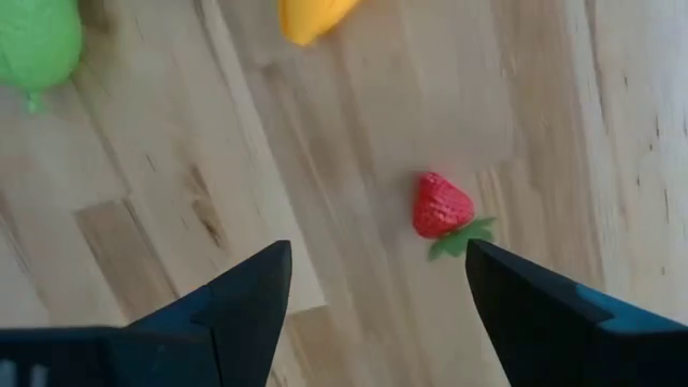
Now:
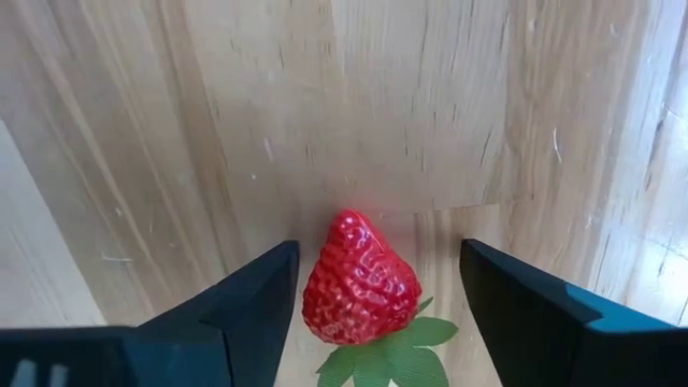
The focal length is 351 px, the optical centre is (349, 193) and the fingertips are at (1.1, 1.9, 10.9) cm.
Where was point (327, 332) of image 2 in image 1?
[426, 233]
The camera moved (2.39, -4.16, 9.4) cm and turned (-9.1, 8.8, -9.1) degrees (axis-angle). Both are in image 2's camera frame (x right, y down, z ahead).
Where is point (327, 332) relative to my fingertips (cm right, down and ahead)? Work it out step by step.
Same point in image 1: (426, 233)
Lens distortion: small
Corrected for the turn = (426, 233) rotated by (9.1, -8.8, 9.1) degrees = (368, 184)
Shift in y = 184 - 332 = -148 px
Pixels from centre = 184 - 193 = -9 px
Depth = (focal length * move down - pixels from centre * move ahead) / shift = (351 * (-4.16) - (-9) * 9.4) / (-148) = (-1460.16 - (-84.6)) / (-148) = -1375.56 / (-148) = 9.3 cm
Right of the camera = (x - centre x) * depth / focal length = (327 - 349) * 9.3 / 351 = -0.6 cm
Down from the camera = (y - centre y) * depth / focal length = (332 - 193) * 9.3 / 351 = 3.7 cm
From the fingertips = (right, down, depth) - fingertips = (-0.6, 3.7, 9.3) - (1.1, 1.9, 10.9) = (-1.7, 1.8, -1.6) cm
Between the fingers? maybe
